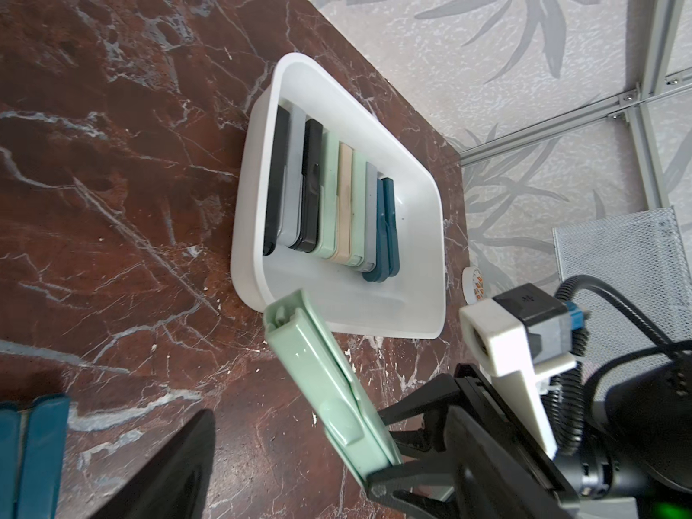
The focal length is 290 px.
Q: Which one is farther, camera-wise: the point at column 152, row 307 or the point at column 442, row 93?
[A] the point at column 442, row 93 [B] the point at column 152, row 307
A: [A]
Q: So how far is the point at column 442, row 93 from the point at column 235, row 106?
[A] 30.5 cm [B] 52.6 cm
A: [B]
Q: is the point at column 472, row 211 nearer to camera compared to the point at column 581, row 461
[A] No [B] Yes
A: [A]
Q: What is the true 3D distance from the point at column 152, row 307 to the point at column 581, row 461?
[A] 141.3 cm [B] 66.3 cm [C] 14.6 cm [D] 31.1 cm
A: [D]
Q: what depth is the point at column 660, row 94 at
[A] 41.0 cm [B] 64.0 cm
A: [B]
